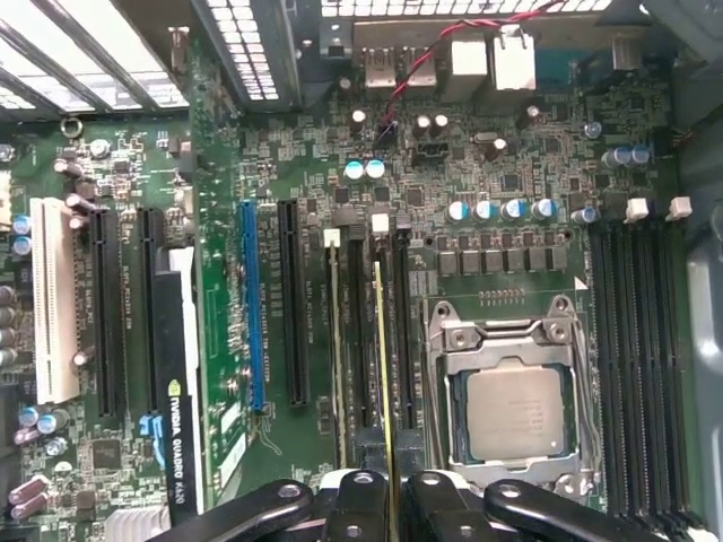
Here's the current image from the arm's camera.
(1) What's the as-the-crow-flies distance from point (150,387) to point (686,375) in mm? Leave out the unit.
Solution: 246
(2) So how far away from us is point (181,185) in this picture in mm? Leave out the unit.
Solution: 202
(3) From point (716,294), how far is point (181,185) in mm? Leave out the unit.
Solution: 250
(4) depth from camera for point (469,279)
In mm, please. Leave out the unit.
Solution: 207
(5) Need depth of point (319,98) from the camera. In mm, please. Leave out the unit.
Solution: 206
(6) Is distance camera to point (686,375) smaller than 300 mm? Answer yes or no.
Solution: Yes
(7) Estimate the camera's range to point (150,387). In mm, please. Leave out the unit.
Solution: 194
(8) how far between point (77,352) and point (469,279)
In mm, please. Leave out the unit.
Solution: 178
